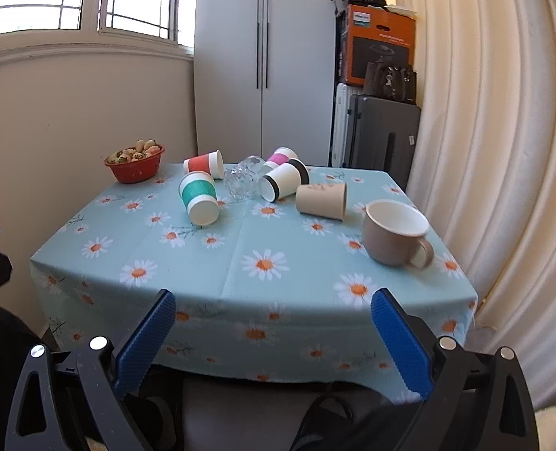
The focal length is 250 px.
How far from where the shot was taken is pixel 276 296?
29.9cm

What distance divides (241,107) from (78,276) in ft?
5.378

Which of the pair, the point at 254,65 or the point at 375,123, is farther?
the point at 254,65

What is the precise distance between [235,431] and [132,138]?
1.262 metres

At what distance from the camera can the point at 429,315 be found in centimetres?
29.1

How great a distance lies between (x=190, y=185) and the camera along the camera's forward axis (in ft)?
1.414

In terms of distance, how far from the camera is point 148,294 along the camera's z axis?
295 millimetres

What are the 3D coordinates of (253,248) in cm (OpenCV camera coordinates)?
(-3.7, 3.5, 38.0)

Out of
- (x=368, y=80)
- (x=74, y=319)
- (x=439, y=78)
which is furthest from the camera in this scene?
(x=368, y=80)

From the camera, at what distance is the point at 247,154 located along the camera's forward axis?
1839 millimetres

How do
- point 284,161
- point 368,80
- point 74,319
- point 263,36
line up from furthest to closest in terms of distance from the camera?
point 263,36 > point 368,80 > point 284,161 > point 74,319

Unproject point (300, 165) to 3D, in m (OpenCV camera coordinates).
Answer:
(0.049, -0.126, 0.515)

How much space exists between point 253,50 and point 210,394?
6.183 feet

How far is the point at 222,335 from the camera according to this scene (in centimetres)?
32.6

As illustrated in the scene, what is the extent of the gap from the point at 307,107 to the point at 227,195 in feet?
4.495

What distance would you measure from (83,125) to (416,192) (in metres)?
1.650

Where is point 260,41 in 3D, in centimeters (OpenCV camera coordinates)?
(-11.3, -127.3, 136.9)

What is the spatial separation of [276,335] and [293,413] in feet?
1.197

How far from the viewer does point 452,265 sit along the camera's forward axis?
0.341 metres

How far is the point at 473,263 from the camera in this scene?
76.2 centimetres

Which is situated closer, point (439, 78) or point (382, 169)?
point (439, 78)

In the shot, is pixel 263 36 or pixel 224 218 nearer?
pixel 224 218

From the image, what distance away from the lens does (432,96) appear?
0.972 metres
